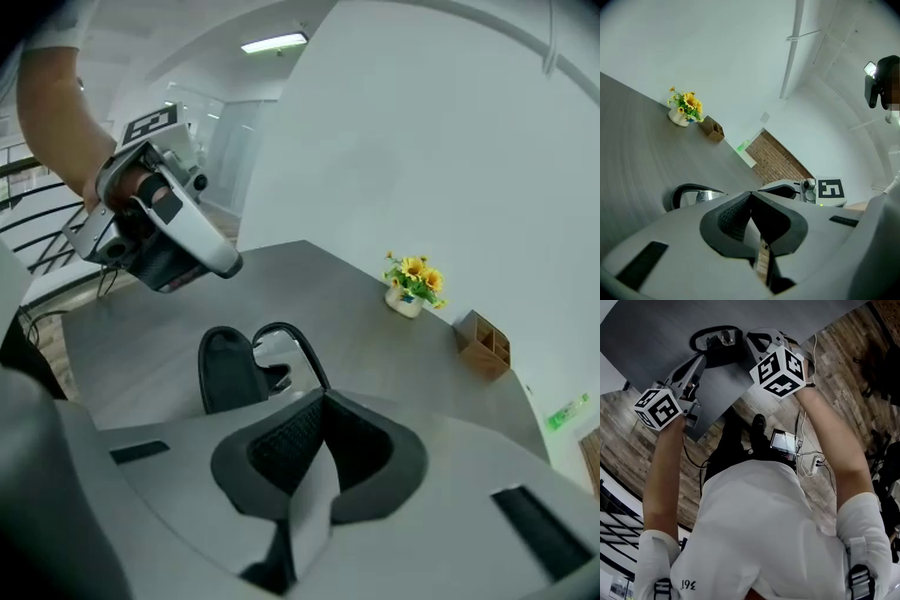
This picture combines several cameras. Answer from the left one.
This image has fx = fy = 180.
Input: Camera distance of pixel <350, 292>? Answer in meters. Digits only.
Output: 0.510
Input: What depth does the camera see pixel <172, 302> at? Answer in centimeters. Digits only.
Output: 28.5
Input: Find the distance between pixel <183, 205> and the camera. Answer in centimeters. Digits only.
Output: 10.2
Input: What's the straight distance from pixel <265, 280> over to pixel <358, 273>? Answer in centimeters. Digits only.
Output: 38.7
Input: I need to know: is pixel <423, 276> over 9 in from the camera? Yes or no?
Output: yes
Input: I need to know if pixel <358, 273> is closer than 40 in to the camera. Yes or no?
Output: yes
